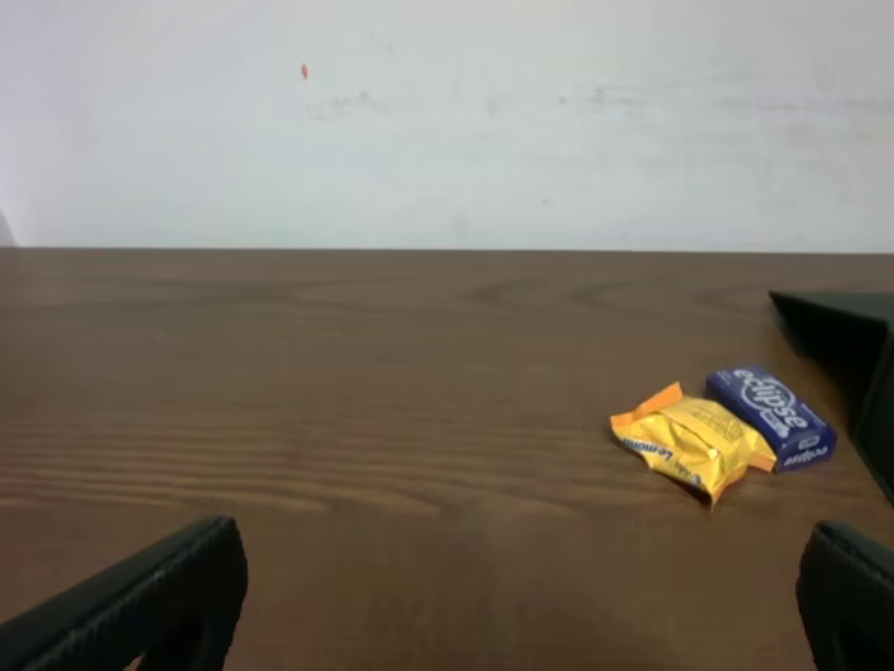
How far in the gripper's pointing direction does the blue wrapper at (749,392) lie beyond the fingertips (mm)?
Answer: 245 mm.
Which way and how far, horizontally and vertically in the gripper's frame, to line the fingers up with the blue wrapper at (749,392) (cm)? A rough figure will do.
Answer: Right 14 cm and down 12 cm.
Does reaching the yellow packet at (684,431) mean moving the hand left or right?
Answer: Right.
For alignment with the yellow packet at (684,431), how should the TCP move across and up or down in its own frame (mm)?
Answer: Right 93 mm and down 122 mm.
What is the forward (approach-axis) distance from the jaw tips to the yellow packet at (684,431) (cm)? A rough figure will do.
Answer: 21 cm.
